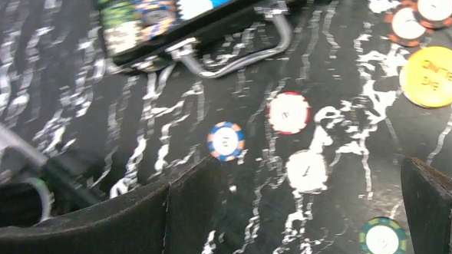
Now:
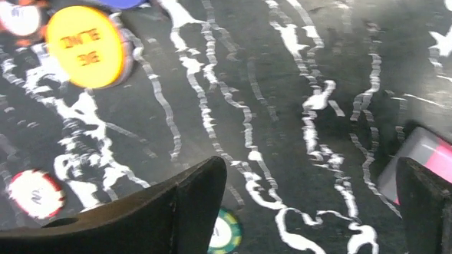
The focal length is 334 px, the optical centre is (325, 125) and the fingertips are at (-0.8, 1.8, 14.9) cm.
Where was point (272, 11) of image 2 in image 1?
out of view
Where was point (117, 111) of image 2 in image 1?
[403, 119]
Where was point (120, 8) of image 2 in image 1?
out of view
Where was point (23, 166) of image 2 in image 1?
[299, 91]
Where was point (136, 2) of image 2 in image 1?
out of view
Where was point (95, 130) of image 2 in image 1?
[375, 116]
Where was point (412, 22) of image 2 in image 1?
out of view
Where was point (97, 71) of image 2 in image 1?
[426, 93]
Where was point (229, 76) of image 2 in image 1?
out of view
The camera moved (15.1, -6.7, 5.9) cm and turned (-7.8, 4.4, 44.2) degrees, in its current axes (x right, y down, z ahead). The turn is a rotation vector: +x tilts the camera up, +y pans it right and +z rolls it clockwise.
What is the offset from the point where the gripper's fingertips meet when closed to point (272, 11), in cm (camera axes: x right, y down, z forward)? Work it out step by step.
In image 1: out of view, so can't triangulate
Estimated depth ≈ 19.0 cm
Right of the camera = (x - centre x) * depth / focal length = (272 - 325) * 19.0 / 334 = -3.0 cm
Down from the camera = (y - centre y) * depth / focal length = (11 - 125) * 19.0 / 334 = -6.5 cm
Offset = (right, down, depth) - fingertips = (-3.0, -6.5, 19.0) - (-0.8, 1.8, 14.9) = (-2.2, -8.3, 4.1) cm
Would the fingertips close on that exact spot? no
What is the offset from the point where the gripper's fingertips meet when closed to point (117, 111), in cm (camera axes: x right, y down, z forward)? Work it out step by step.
In image 1: (403, 119)
Lens distortion: small
Corrected for the turn = (403, 119) rotated by (7.8, -4.4, -44.2) degrees = (337, 34)
Shift in x = 337 - 117 = 220 px
Pixels from centre = 337 - 325 = 12 px
Depth = (focal length * move right - pixels from centre * move ahead) / shift = (334 * 15.1 - 12 * 5.9) / 220 = (5043.4 - 70.8) / 220 = 4972.6 / 220 = 22.6 cm
Right of the camera ≈ -14.3 cm
Down from the camera ≈ -0.9 cm
Offset = (right, down, depth) - fingertips = (-14.3, -0.9, 22.6) - (-0.8, 1.8, 14.9) = (-13.5, -2.7, 7.7) cm
Would the fingertips close on that exact spot? no
